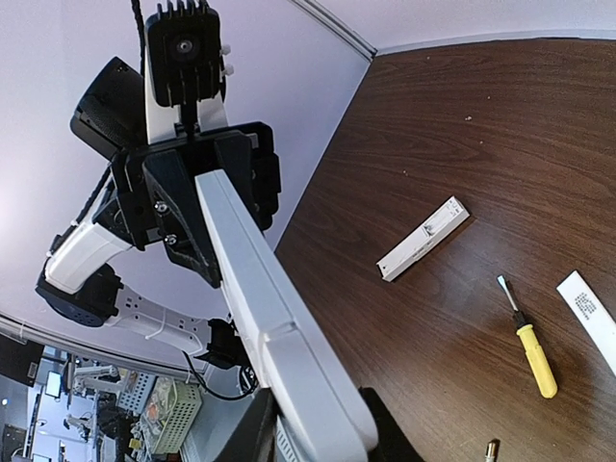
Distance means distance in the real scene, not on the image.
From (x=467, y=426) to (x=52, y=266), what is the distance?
53.9 centimetres

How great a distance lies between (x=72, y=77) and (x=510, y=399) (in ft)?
2.928

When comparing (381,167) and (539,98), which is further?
(381,167)

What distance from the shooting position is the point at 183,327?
1.705ft

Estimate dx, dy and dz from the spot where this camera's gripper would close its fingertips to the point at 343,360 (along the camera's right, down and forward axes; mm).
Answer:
(46, 153, 393)

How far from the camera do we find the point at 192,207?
5.34 inches

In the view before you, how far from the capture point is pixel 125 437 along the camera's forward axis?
7.801 ft

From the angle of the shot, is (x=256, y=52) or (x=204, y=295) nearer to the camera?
(x=256, y=52)

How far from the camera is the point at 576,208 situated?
0.285 m

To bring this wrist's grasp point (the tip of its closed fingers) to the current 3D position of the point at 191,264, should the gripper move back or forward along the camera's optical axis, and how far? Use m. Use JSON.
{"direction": "forward", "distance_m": 0.062}

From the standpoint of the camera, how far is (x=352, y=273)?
54.2 cm

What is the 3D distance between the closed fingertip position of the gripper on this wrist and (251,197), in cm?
9.6

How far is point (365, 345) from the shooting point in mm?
464

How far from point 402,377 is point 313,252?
0.322 m

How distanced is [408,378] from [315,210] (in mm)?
414

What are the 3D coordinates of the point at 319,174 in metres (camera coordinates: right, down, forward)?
(0.015, -0.124, 0.744)

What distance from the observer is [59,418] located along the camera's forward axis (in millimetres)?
2634

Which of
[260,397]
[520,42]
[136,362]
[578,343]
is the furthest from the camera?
[136,362]

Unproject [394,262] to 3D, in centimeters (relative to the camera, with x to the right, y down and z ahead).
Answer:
(11.5, 4.7, 45.0)

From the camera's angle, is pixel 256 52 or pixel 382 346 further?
pixel 256 52

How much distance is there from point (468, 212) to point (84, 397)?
14.670 feet

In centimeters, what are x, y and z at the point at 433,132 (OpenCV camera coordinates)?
(20.2, -16.0, 50.4)

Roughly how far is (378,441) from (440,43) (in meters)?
0.703

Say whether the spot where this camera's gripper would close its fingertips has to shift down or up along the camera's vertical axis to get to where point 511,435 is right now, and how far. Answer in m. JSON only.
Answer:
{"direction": "down", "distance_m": 0.164}

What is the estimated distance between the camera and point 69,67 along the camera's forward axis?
488 mm

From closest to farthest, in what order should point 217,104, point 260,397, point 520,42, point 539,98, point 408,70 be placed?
point 260,397 < point 217,104 < point 539,98 < point 520,42 < point 408,70

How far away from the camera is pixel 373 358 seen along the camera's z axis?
0.441 meters
